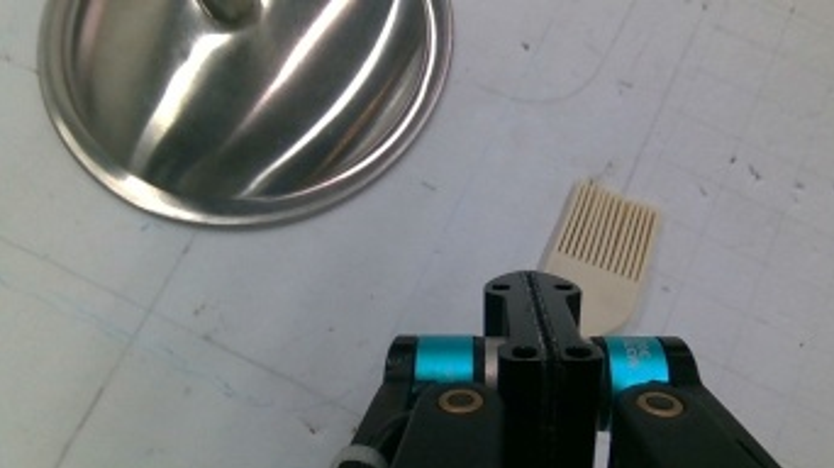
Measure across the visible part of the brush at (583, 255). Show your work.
Real size ≈ 3.5 cm
Endpoints: (548, 240), (645, 282)
Apparent size = sqrt((645 - 548)^2 + (282 - 240)^2) = 106 px
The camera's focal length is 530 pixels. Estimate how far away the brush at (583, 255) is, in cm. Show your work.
Distance = focal length * real size / apparent size = 530 * 3.5 / 106 = 17.5 cm
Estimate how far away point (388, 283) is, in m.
0.18
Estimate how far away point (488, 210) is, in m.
0.18
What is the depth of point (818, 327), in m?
0.18
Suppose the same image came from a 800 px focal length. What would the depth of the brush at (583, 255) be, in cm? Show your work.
Distance = focal length * real size / apparent size = 800 * 3.5 / 106 = 26.4 cm
